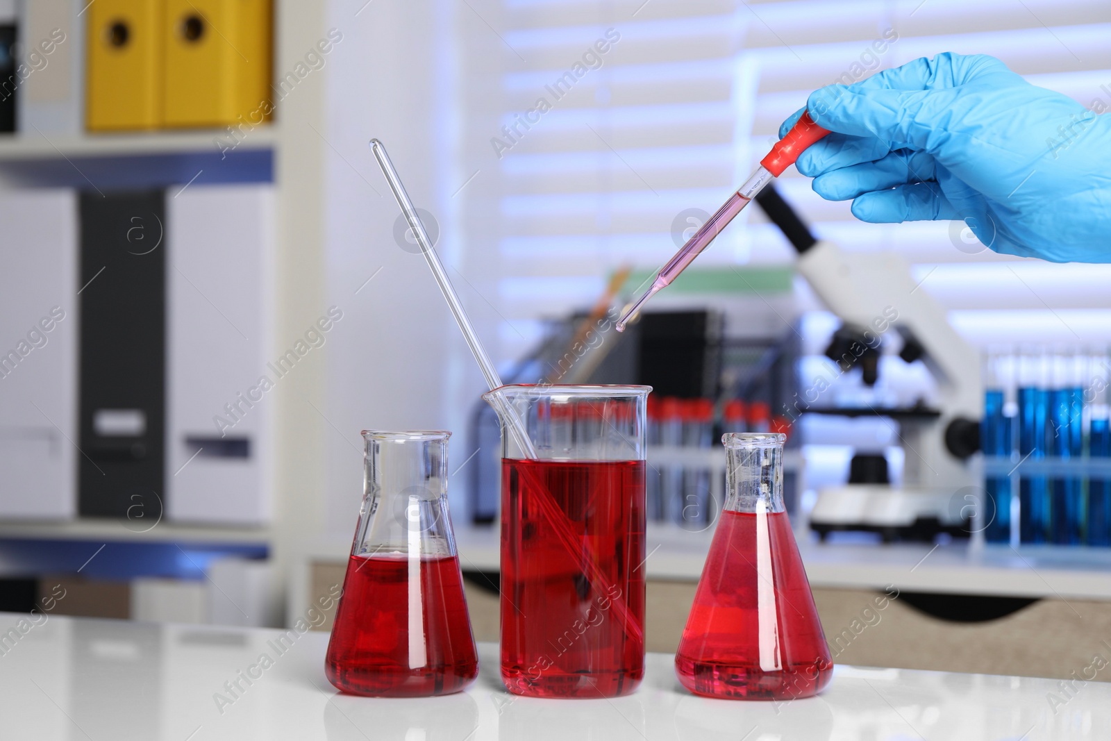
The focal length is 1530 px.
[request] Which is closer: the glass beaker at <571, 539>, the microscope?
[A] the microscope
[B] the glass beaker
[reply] B
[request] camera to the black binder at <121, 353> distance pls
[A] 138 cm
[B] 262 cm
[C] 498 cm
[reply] A
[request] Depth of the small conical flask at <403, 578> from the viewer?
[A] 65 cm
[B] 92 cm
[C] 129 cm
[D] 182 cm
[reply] A
